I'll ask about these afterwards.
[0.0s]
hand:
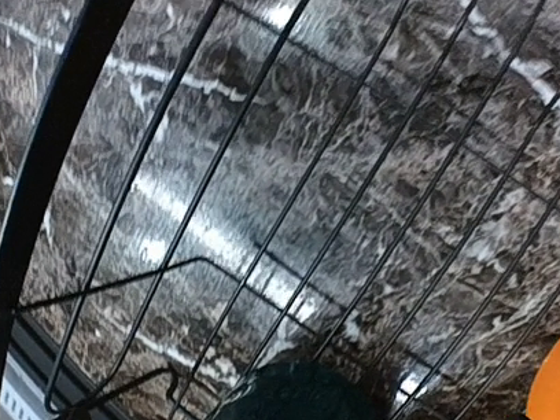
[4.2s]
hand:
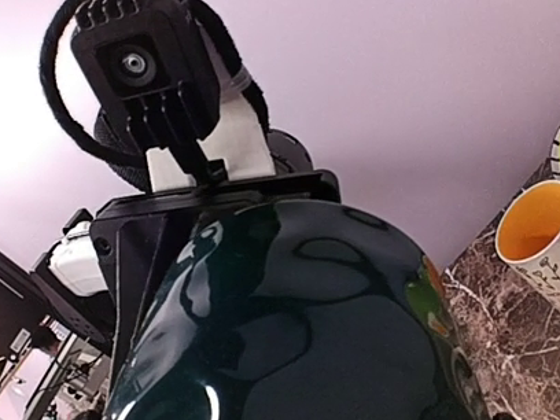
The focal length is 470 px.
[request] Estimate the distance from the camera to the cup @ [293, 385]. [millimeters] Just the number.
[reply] 66
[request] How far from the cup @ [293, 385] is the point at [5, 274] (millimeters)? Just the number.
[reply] 858
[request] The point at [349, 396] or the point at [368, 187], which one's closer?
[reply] point at [349, 396]
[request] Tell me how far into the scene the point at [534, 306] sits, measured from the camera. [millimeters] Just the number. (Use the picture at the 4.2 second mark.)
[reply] 454
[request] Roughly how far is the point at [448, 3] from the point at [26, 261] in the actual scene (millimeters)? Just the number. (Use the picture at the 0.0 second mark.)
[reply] 217
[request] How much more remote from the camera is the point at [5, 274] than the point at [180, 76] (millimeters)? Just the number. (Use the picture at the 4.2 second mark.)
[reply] 616
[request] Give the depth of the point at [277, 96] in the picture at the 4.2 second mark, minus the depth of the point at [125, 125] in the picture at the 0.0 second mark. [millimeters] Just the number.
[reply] 344
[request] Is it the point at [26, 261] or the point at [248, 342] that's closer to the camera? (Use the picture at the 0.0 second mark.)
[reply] point at [26, 261]
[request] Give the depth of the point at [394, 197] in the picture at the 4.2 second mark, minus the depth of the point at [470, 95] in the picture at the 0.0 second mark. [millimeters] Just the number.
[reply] 457
